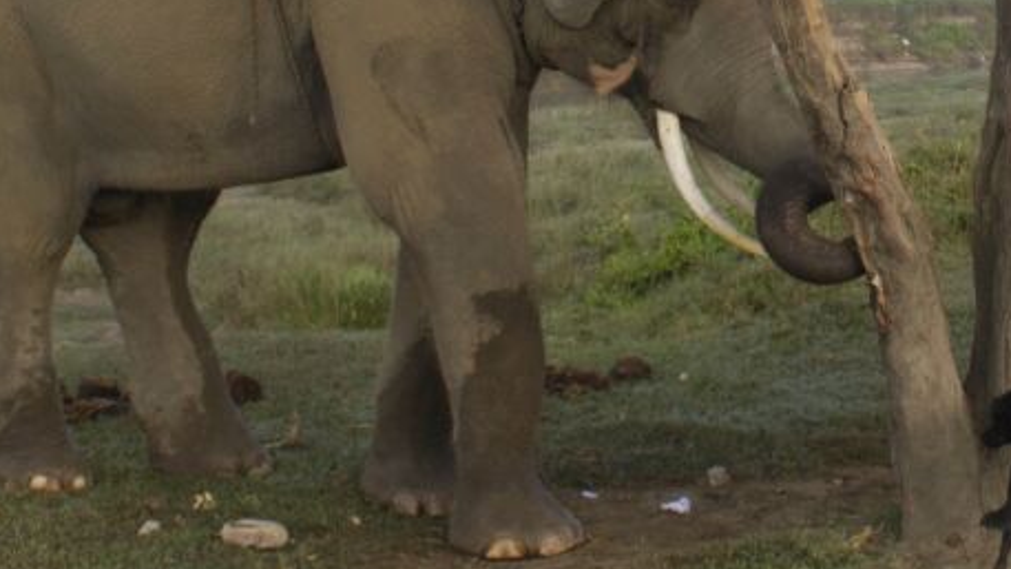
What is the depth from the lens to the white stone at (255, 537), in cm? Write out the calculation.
Opposite edges: (218, 533), (291, 536)
True size across the line of sight ≈ 22.4 cm
Apparent size = √((291 − 218)² + (536 − 533)²) = 73 px
Focal length ≈ 2110 px
Depth = focal length × true size ÷ apparent size = 2110 × 22.4 ÷ 73 = 647.5 cm
